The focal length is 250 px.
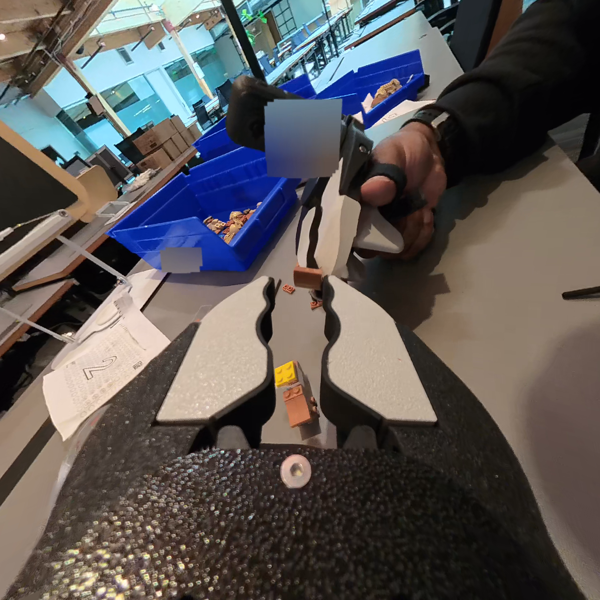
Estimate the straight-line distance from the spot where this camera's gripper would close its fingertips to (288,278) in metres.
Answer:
0.172

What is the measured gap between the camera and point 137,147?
7.835ft

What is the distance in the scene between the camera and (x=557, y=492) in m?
0.119

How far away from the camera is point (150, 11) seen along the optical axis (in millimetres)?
4995

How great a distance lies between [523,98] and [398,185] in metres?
0.187

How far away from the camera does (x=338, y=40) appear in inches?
181.31

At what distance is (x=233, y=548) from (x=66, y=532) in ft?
0.101

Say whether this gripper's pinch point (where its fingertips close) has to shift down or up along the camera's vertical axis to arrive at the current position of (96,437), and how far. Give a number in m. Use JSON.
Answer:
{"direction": "down", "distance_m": 0.042}

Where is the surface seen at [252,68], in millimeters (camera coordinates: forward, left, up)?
(1203, 229, 1104)

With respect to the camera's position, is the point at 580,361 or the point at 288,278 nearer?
the point at 580,361

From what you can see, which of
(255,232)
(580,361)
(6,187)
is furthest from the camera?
(6,187)

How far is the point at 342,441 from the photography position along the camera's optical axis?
0.171m

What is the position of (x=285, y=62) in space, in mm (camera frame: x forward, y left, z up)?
(4137, 239, 3895)

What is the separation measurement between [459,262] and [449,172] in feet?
0.292

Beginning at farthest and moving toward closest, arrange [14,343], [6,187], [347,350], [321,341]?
[14,343], [6,187], [321,341], [347,350]

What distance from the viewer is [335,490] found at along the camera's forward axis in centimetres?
4.6

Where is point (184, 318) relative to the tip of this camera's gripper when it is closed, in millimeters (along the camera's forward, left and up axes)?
(215, 163, -37)

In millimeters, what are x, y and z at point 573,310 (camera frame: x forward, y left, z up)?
(162, -177, -7)

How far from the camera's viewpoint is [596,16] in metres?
0.220

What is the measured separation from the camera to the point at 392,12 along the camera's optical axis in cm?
292.9

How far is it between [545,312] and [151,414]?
8.96 inches

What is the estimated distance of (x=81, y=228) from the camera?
2.012 metres

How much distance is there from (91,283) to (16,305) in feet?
1.423

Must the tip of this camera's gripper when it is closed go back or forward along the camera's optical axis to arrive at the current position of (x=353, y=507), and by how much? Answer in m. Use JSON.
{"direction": "back", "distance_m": 0.099}

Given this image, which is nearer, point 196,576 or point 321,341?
point 196,576

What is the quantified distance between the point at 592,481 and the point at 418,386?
0.415 ft

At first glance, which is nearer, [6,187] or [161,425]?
[161,425]
